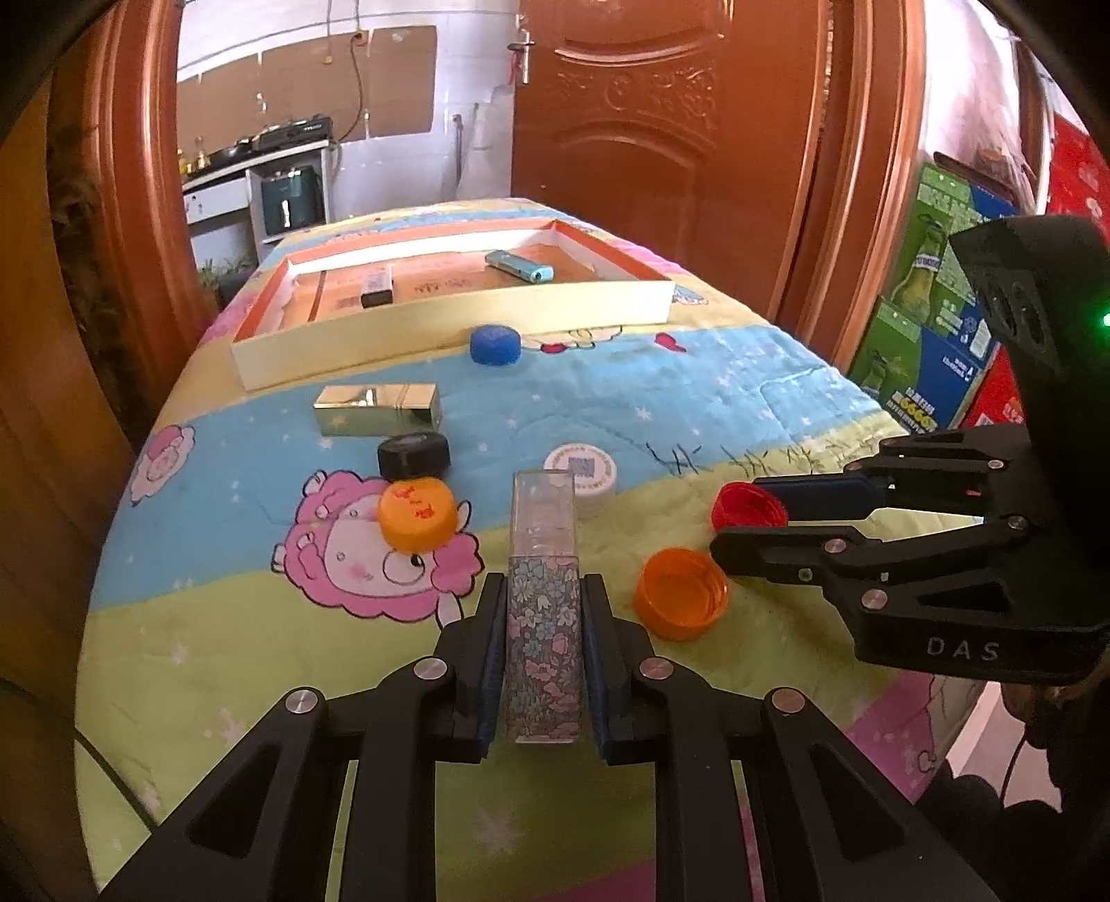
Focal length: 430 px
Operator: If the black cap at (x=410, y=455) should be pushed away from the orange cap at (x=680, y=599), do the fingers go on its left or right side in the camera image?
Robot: right
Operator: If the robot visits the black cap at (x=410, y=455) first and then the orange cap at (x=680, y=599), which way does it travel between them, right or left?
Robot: right
